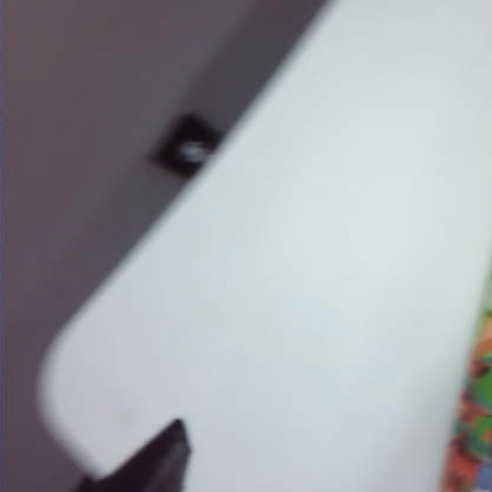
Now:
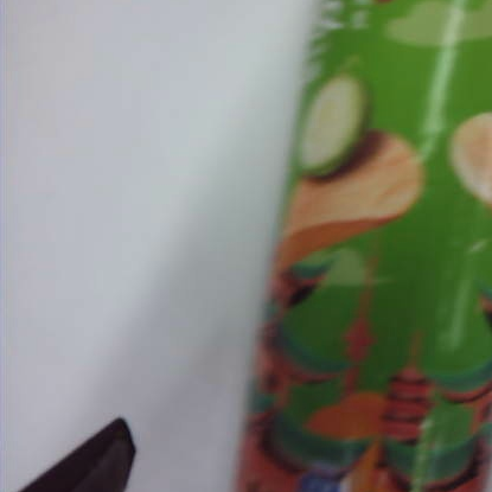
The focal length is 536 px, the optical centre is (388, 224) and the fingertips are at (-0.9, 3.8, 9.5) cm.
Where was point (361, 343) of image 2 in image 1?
out of view
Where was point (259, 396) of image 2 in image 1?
[458, 424]
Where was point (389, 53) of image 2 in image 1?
out of view
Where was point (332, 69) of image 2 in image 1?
out of view
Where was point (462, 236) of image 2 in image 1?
out of view
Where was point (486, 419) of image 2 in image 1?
out of view
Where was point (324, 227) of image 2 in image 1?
out of view
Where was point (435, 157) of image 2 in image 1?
out of view
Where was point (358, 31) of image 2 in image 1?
out of view
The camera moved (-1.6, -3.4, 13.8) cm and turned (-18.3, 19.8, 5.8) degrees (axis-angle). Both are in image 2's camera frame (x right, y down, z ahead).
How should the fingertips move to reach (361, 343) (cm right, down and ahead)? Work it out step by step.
Match in image 1: out of view, so can't triangulate
Depth by eye ≈ 12.2 cm
Right of the camera = (x - centre x) · depth / focal length = (361 - 388) · 12.2 / 536 = -0.6 cm
Down from the camera = (y - centre y) · depth / focal length = (343 - 224) · 12.2 / 536 = 2.7 cm
From the fingertips = (right, down, depth) - fingertips = (-0.6, 2.7, 12.2) - (-0.9, 3.8, 9.5) = (0.3, -1.1, 2.7) cm
Would the fingertips close on that exact spot? no
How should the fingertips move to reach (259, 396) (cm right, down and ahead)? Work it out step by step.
Match in image 1: (458, 424)
Lens distortion: small
Without the rotation = (458, 424) rotated by (18.3, -19.8, -5.8) degrees = (281, 246)
Disparity in y = 246 - 396 = -150 px
Pixels from centre = 246 - 224 = 22 px
Depth = (focal length · move down - pixels from centre · move ahead) / disparity = (536 · (-3.4) - 22 · 13.8) / (-150) = (-1822.4 - 303.6) / (-150) = -2126 / (-150) = 14.2 cm
Right of the camera = (x - centre x) · depth / focal length = (259 - 388) · 14.2 / 536 = -3.4 cm
Down from the camera = (y - centre y) · depth / focal length = (396 - 224) · 14.2 / 536 = 4.6 cm
From the fingertips = (right, down, depth) - fingertips = (-3.4, 4.6, 14.2) - (-0.9, 3.8, 9.5) = (-2.5, 0.8, 4.7) cm
Would the fingertips close on that exact spot? no
